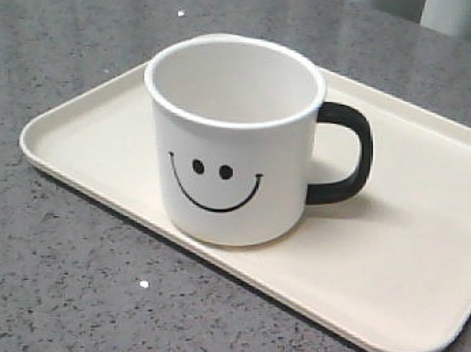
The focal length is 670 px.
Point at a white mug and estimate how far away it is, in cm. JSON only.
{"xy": [238, 101], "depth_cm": 40.6}
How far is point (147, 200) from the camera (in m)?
0.411
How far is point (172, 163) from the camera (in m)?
0.355
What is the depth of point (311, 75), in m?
0.369
